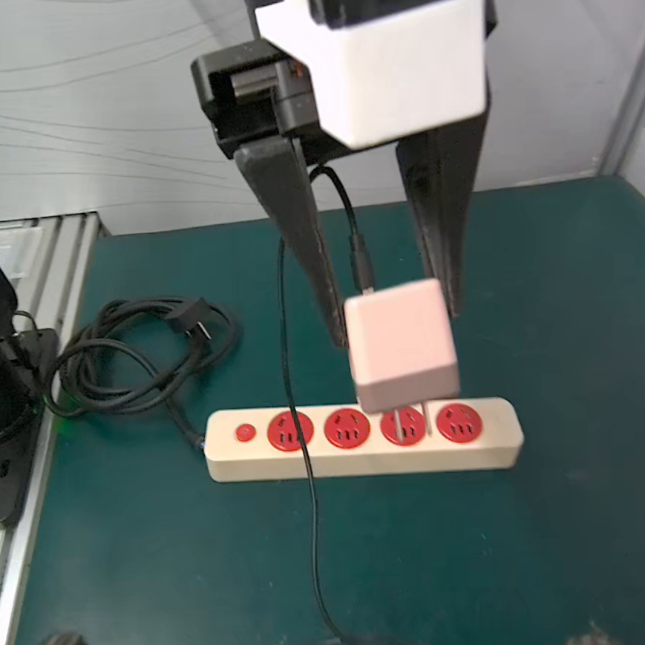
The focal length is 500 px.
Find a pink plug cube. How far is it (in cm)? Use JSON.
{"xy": [394, 361], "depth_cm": 18.2}
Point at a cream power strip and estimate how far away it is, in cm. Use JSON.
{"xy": [468, 435], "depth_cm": 39.9}
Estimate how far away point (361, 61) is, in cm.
9.8
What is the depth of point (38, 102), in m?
0.570
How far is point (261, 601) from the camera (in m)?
0.348
